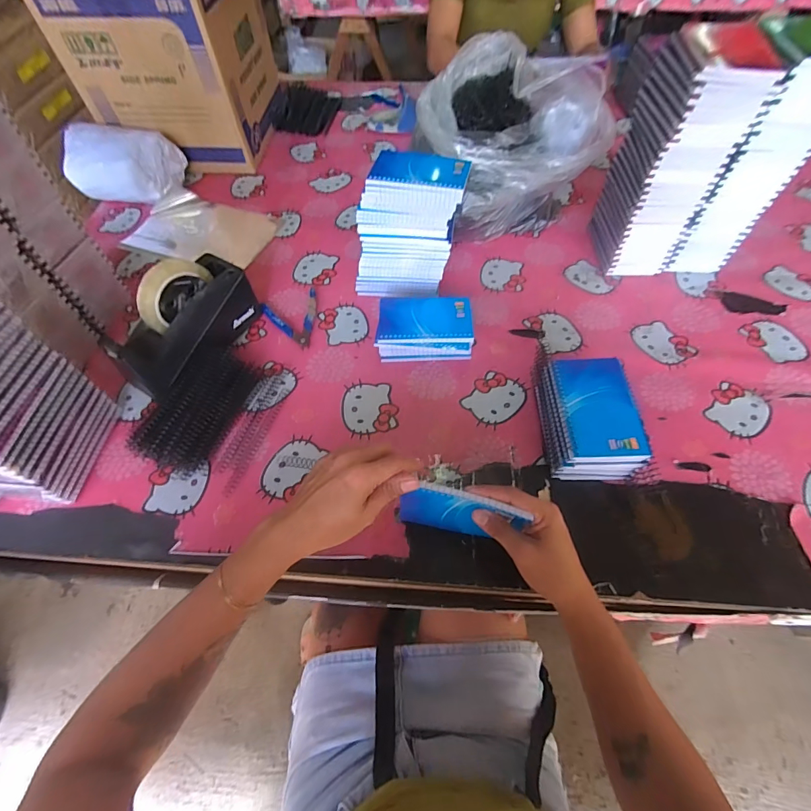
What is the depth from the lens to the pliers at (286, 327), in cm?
61.1
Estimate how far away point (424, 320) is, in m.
0.564
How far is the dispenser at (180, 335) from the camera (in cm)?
54.7
